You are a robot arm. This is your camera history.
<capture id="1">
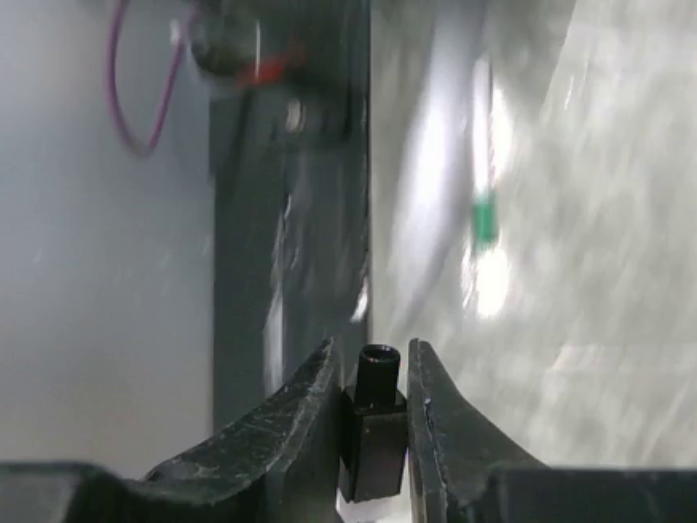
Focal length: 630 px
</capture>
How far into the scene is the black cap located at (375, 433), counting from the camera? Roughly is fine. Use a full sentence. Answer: The distance from the camera to the black cap located at (375, 433) is 5 inches.
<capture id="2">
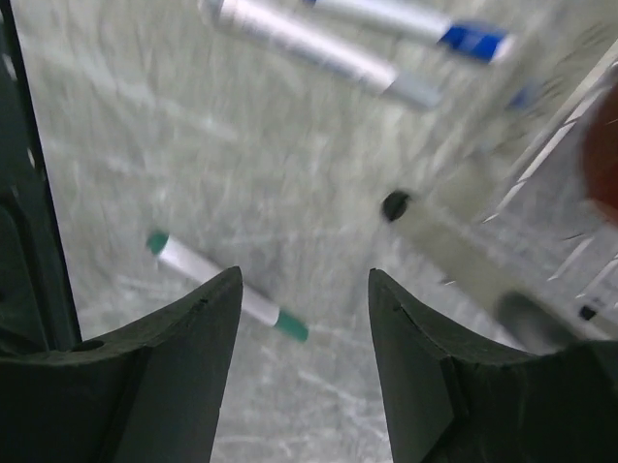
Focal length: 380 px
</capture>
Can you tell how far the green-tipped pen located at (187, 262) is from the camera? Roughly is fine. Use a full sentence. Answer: The distance from the camera to the green-tipped pen located at (187, 262) comes out to 8 inches.
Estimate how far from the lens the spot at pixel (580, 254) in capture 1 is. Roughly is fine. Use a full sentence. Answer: The spot at pixel (580, 254) in capture 1 sits 14 inches from the camera.
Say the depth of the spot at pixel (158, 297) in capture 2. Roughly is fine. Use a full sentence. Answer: The estimated depth of the spot at pixel (158, 297) in capture 2 from the camera is 9 inches.
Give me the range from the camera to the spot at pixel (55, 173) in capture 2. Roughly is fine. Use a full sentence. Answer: Seen from the camera, the spot at pixel (55, 173) in capture 2 lies at a depth of 7 inches.
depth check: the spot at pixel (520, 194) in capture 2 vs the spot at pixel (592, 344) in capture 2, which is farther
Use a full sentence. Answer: Given the spot at pixel (520, 194) in capture 2 and the spot at pixel (592, 344) in capture 2, the farther one from the lens is the spot at pixel (520, 194) in capture 2.
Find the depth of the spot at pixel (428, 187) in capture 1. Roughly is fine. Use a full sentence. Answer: The estimated depth of the spot at pixel (428, 187) in capture 1 from the camera is 16 inches.
